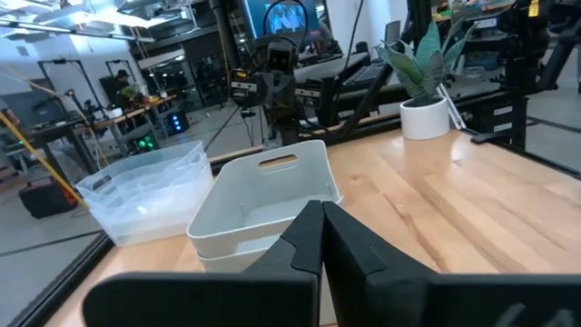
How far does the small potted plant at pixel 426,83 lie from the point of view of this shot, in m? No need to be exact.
0.63 meters

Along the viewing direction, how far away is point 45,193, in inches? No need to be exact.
129 inches

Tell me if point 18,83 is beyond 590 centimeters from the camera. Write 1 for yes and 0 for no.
0

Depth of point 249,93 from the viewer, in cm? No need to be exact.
57 centimeters

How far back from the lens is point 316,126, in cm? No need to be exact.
89 centimeters

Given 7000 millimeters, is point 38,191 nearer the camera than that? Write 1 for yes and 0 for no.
1

